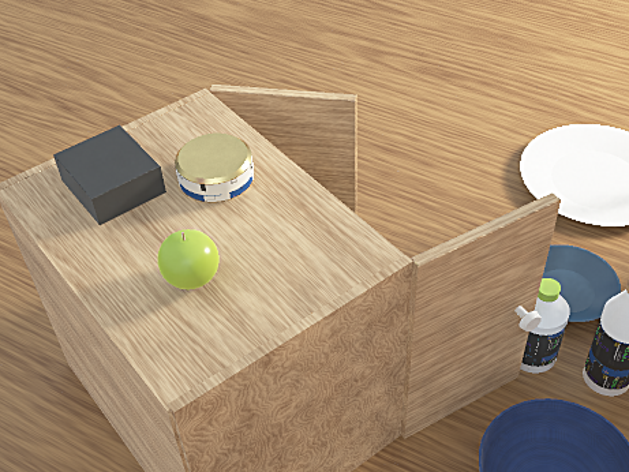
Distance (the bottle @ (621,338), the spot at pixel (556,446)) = 16.0 centimetres.
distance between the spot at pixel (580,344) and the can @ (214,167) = 60.1 centimetres.
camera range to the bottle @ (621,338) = 104.3 centimetres.
